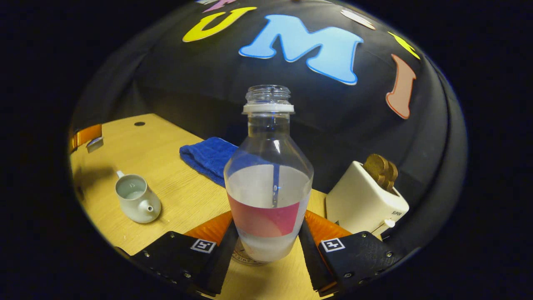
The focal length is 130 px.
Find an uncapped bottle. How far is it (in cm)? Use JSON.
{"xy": [268, 183], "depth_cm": 7.6}
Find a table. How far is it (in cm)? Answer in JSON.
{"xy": [166, 166], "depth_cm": 25.7}
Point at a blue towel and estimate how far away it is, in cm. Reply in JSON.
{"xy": [207, 156], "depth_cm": 31.2}
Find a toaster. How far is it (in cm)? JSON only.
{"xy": [367, 199], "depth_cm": 16.7}
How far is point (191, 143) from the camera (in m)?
0.402
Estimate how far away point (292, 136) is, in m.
0.363
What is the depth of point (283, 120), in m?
0.083
